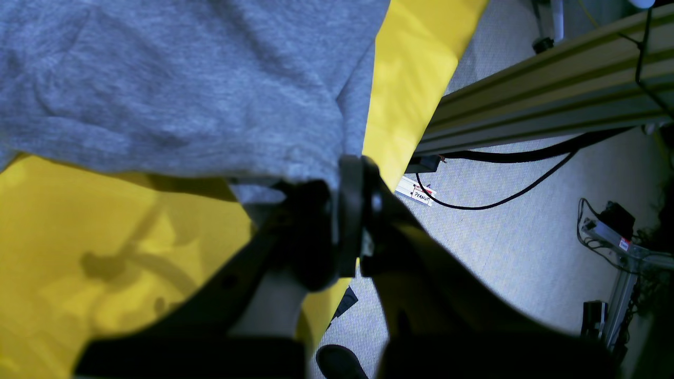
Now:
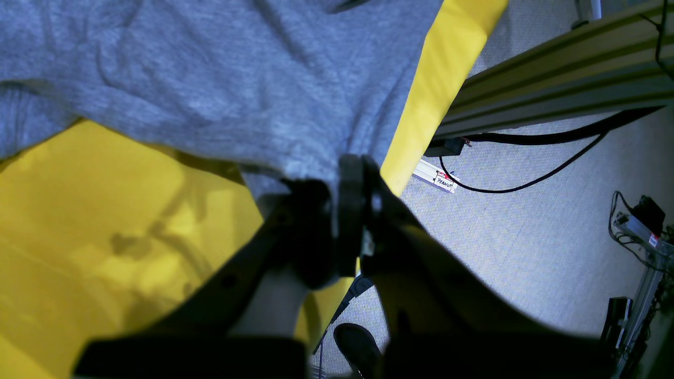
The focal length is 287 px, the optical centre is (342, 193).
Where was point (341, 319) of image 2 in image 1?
[323, 340]
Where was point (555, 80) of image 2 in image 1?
[526, 102]
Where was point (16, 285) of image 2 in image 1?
out of view
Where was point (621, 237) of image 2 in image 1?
[590, 242]
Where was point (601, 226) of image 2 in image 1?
[570, 232]
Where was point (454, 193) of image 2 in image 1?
[432, 206]
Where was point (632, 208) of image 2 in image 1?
[599, 214]
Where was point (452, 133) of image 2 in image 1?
[427, 152]
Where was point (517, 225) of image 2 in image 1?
[493, 234]
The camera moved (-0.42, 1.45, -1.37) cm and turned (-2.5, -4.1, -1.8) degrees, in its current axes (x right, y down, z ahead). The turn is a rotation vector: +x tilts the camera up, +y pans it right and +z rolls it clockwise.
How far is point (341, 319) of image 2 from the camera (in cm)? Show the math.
Same point in image 1: (323, 340)
Lens distortion: small
Corrected for the turn = (323, 340) rotated by (2.5, 4.1, 1.8) degrees = (339, 324)
Disparity in y = 324 - 319 = 5 px, too small to triangulate
Depth ~ 100.3 cm
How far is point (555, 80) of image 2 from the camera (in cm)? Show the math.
Same point in image 1: (526, 102)
Lens distortion: small
Corrected for the turn = (526, 102) rotated by (2.5, 4.1, 1.8) degrees = (563, 89)
Disparity in y = 89 - 80 = 9 px, too small to triangulate
Depth ~ 26.0 cm
